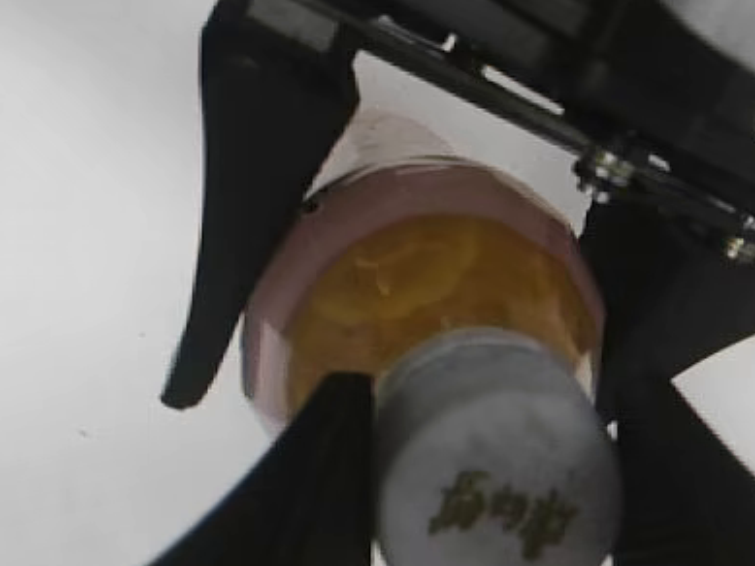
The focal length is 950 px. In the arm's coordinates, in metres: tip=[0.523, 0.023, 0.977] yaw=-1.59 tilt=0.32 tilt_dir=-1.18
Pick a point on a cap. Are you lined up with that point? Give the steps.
Cap: pixel (497, 499)
Where the gripper would land: (498, 449)
Error right in the picture ~ -0.004 m
Error up in the picture ~ 0.001 m
Picture right, in the arm's axes = (cos(yaw), sin(yaw)) = (cos(-1.59), sin(-1.59)) = (-0.019, -1.000)
Picture up, in the arm's axes = (-sin(yaw), cos(yaw)) = (1.000, -0.019)
Move = error right * picture right + error up * picture up = -0.004 * (-0.019, -1.000) + 0.001 * (1.000, -0.019) = (0.001, 0.004) m
Target = tip + move = (0.523, 0.023) + (0.001, 0.004) = (0.524, 0.027) m
Length of the move = sqrt(0.001**2 + 0.004**2) = 0.004 m
Lined up (within 0.02 m)? 0.004 < 0.02, so yes
